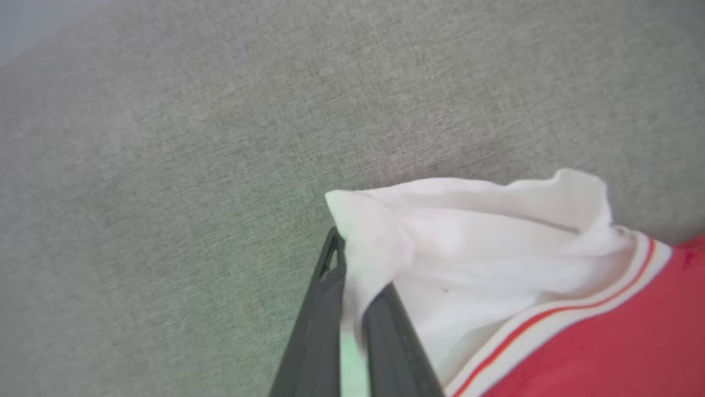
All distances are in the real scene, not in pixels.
Can you estimate how far point (279, 199) is from point (79, 149)? Roughly is fine. Reply in plain English.
Answer: Around 13cm, point to point.
Say whether point (414, 137) is located less than 6cm from the camera that shot this. Return a boolean.
Answer: false
Work out how far point (275, 342) is from the camera's viewpoint. Roughly is fine. Reply in plain English.
Answer: I'd say 14cm.
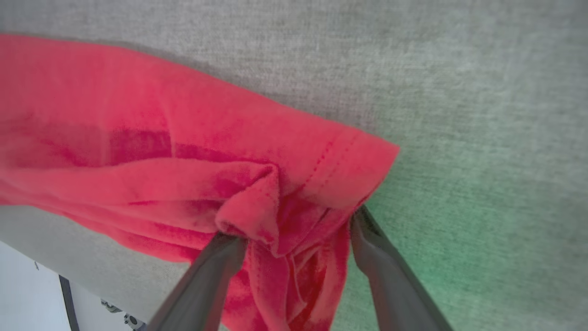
Can you estimate how far point (401, 82) is from point (458, 202)? Roughly is fine. Reply in plain English.
Answer: Around 5cm, point to point.
Say whether point (458, 202) is located less than 10cm from the camera that shot this. Return a boolean.
Answer: true
Work out how far point (337, 94) is from the camera's viewpoint. Roughly is fine. Reply in plain English.
Answer: I'd say 8cm.
